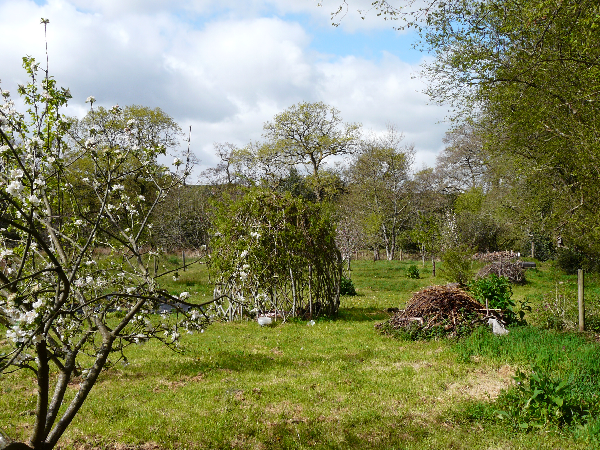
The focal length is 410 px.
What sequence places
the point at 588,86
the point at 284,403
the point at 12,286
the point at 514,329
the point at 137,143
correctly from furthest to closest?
the point at 588,86, the point at 514,329, the point at 284,403, the point at 137,143, the point at 12,286

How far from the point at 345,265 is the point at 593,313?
45.2 feet

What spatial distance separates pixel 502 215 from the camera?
22.5 m

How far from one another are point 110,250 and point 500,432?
13.8 feet

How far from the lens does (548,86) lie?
9970 millimetres

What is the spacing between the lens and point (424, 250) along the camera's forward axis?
23.2 metres

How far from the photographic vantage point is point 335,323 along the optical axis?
9.05m

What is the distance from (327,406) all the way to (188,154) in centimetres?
313

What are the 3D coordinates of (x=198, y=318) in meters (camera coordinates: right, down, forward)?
(-0.71, 0.66, 2.86)

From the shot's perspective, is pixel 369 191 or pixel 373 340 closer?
pixel 373 340

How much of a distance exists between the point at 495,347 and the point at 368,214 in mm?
22036

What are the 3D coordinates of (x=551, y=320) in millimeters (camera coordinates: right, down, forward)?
(4318, 1655, 7125)

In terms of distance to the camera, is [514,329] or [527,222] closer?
[514,329]

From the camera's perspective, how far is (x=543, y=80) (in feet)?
33.5

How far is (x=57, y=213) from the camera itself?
10.9 ft

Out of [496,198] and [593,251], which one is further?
[496,198]

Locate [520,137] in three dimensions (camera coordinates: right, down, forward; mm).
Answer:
(7645, -3019, 14423)

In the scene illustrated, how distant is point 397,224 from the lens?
29.9m

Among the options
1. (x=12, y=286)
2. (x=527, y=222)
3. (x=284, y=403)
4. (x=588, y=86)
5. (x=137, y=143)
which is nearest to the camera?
(x=12, y=286)

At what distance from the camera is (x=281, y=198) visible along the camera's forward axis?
948 centimetres

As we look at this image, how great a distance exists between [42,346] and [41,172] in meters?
1.27

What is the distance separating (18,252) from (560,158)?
15.4m

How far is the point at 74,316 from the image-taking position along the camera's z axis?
245 centimetres
